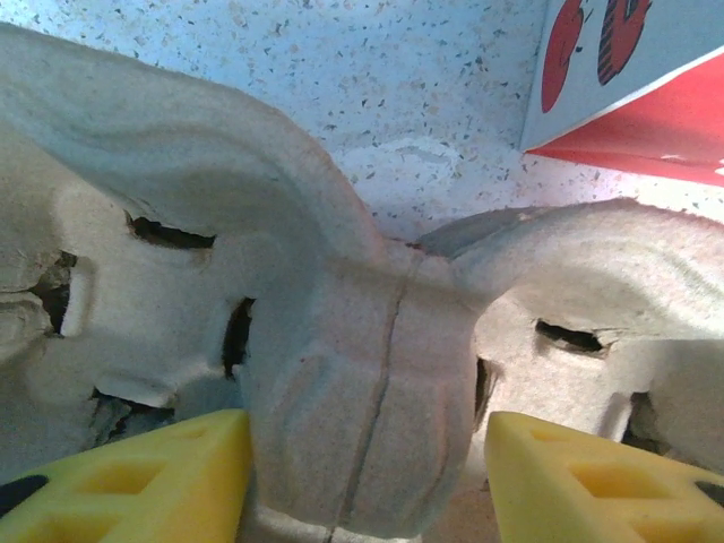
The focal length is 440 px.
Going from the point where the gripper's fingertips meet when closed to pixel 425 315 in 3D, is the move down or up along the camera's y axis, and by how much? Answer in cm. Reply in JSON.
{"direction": "up", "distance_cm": 2.6}

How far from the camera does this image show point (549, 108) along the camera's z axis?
0.474 feet

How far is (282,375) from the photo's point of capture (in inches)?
3.18

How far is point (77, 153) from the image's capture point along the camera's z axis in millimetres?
72

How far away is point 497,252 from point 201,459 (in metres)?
0.059

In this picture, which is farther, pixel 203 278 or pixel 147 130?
pixel 203 278

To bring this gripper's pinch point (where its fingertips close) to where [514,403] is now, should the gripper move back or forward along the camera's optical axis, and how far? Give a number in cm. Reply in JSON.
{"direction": "forward", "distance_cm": 2.3}

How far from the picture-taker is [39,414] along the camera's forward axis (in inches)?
3.98

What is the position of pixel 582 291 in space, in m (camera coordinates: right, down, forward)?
(0.043, 0.004, 0.086)

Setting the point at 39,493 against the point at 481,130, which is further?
the point at 481,130

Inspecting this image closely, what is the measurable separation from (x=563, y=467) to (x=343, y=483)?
0.038 metres

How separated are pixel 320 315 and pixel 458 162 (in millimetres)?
114

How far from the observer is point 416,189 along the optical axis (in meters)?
0.172

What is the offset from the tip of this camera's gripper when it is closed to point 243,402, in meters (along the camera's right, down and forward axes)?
(-0.027, -0.006, 0.002)

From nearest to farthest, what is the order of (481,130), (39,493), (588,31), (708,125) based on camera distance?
1. (39,493)
2. (708,125)
3. (588,31)
4. (481,130)

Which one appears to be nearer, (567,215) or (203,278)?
(567,215)

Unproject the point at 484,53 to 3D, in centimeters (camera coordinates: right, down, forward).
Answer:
(4.7, -8.3, 16.6)

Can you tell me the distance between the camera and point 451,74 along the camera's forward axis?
0.168 metres

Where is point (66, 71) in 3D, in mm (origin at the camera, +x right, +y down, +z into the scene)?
(-44, -29, 65)

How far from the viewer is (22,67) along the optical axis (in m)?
0.064

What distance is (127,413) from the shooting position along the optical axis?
0.108m

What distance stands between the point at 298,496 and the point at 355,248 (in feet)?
0.157

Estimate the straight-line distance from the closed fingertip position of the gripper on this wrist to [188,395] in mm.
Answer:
46

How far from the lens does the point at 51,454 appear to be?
9.8 cm

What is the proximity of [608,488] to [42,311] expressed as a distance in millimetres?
123

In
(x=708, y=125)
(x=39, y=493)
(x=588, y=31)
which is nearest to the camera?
(x=39, y=493)

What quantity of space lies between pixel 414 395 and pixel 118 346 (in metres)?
0.074
